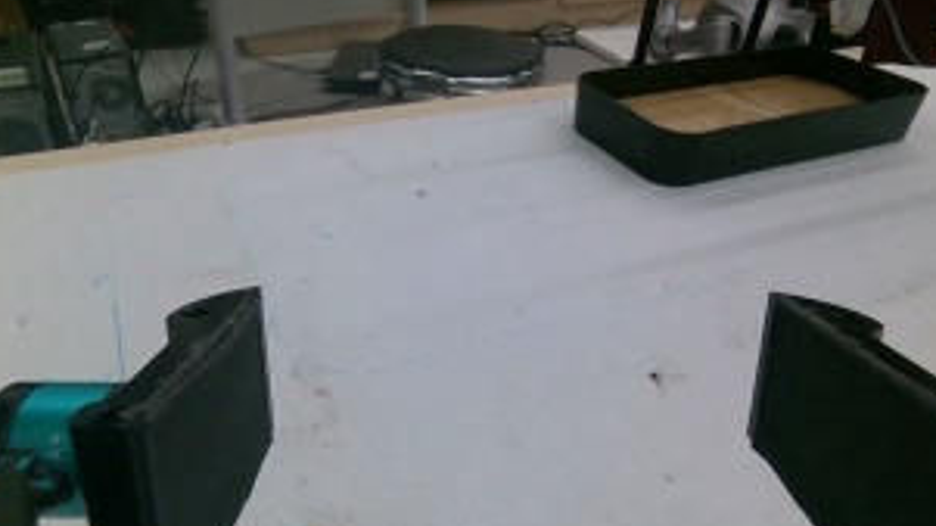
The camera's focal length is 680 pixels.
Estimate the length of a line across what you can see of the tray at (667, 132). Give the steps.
Physical span ≈ 20.8 cm
Opposite edges: (584, 136), (926, 91)
Span in pixels = sqrt((926 - 584)^2 + (136 - 91)^2) = 345 px
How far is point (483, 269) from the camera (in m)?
0.29
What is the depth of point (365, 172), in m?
0.36
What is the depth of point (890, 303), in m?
0.28
